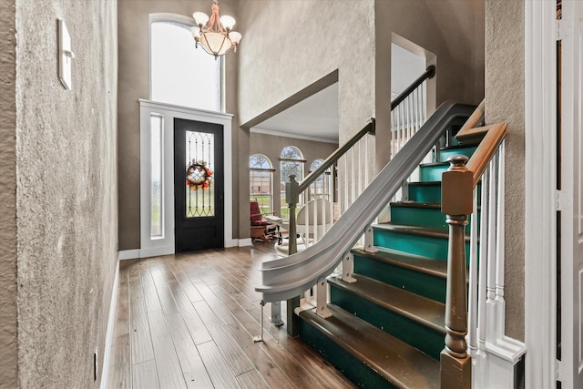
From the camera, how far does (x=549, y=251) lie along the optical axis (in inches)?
46.0

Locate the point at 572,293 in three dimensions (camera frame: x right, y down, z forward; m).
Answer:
(1.25, 0.44, 1.20)

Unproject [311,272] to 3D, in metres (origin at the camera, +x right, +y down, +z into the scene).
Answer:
(0.15, 0.56, 1.93)

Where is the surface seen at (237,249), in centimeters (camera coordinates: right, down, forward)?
(-107, 108, 530)

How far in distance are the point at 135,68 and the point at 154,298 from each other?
3864mm

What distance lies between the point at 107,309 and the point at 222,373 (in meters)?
1.01

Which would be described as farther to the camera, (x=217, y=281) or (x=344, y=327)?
(x=217, y=281)

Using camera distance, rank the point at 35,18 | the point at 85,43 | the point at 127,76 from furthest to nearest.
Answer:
the point at 127,76, the point at 85,43, the point at 35,18

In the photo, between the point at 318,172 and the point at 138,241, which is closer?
the point at 318,172

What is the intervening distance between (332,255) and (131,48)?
4908 millimetres

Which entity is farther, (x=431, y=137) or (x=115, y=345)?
(x=431, y=137)

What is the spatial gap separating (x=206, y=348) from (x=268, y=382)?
596 mm

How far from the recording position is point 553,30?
119 centimetres

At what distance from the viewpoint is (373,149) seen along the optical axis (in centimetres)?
259

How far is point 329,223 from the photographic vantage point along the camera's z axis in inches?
104

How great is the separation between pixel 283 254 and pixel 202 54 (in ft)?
14.7

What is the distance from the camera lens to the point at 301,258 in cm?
195

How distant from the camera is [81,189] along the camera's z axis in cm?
98

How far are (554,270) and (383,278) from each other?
3.47 ft

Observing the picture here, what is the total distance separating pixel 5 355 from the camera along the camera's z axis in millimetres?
369

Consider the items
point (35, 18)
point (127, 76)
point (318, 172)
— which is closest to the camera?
point (35, 18)

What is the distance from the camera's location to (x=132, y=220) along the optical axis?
456 cm

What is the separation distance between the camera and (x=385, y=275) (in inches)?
81.4
